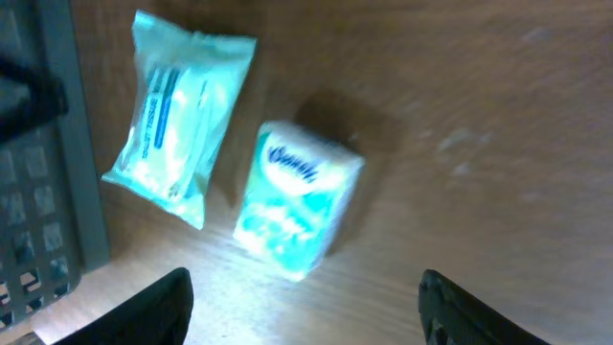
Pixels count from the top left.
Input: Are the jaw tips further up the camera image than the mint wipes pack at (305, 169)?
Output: No
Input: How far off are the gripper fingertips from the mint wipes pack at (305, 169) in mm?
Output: Around 64 millimeters
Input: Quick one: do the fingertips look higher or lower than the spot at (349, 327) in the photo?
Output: Higher
